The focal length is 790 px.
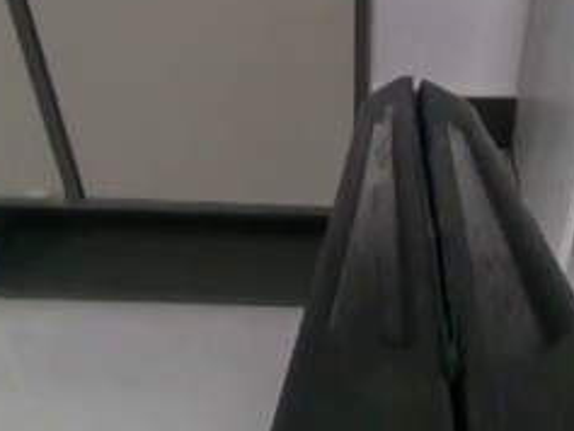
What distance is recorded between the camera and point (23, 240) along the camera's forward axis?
3.007 ft

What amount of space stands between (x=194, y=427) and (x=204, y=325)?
0.12 m

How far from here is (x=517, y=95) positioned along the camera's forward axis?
3.300 feet

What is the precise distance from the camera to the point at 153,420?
812 mm

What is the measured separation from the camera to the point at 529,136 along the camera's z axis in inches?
36.37

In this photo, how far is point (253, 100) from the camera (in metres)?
0.68

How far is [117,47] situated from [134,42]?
0.052 ft

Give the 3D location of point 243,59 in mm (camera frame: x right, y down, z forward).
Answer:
(-36, -130, 654)

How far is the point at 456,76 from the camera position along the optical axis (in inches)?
39.28

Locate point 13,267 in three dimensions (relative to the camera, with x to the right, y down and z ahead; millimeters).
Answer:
(-298, 55, 900)

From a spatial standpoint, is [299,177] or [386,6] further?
[386,6]

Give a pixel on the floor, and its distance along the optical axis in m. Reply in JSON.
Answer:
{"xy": [64, 398], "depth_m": 0.833}

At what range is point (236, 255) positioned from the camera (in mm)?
886

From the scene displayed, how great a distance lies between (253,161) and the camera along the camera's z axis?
73.0 cm

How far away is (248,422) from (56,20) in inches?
16.61

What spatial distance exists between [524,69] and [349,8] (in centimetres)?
41.7
